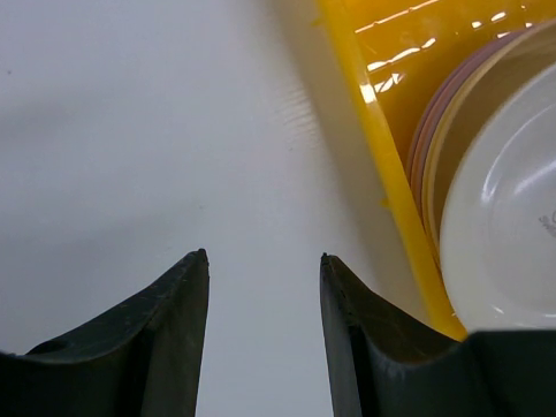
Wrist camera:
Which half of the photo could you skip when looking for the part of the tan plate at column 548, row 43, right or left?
left
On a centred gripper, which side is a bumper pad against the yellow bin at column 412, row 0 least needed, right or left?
left
